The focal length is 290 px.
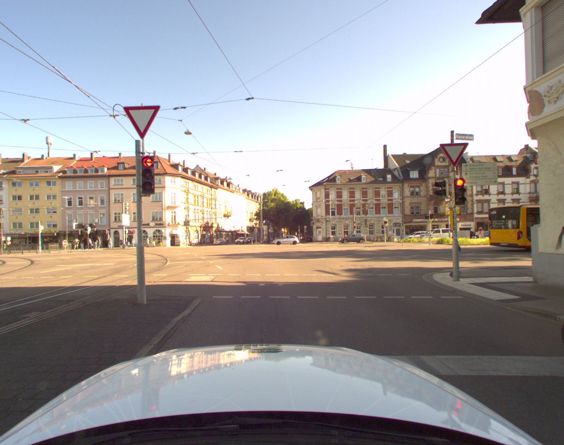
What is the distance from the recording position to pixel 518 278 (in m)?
9.28

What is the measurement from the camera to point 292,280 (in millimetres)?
9383

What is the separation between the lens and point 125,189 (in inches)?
2192

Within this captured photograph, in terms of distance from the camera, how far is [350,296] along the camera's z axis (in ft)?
23.5

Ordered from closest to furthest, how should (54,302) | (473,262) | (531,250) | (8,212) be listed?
(54,302) < (531,250) < (473,262) < (8,212)

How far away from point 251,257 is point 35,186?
60.4m

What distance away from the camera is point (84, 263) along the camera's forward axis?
15383 millimetres

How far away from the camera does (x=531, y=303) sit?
6482 mm

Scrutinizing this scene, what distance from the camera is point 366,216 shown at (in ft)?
194

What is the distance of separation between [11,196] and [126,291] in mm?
68885

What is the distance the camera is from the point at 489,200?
6145 cm

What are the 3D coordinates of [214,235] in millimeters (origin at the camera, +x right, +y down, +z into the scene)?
(-17660, 3319, 73659)

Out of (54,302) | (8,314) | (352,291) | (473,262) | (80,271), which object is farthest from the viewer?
(473,262)

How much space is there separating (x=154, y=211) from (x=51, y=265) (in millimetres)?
43276

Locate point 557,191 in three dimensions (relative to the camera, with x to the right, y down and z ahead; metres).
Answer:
(6.63, -0.71, 7.82)

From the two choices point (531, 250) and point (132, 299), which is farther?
point (531, 250)

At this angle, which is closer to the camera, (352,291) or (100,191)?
(352,291)

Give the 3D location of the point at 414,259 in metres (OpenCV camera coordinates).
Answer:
(7.23, 2.03, 16.89)

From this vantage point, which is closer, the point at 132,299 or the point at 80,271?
the point at 132,299

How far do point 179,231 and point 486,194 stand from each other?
60.9 meters

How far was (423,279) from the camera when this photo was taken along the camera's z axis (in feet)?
32.7

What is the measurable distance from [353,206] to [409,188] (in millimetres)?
11293

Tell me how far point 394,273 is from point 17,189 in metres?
71.6
